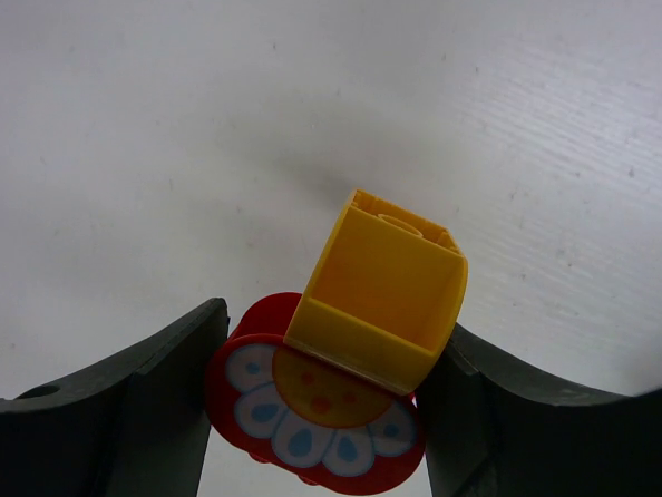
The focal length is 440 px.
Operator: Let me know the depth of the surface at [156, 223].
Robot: About 253 mm.
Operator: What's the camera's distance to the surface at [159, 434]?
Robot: About 92 mm.
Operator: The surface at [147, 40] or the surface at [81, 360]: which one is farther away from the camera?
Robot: The surface at [81, 360].
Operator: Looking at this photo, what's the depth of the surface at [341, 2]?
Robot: About 201 mm.
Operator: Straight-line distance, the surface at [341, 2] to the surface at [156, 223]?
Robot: About 154 mm.
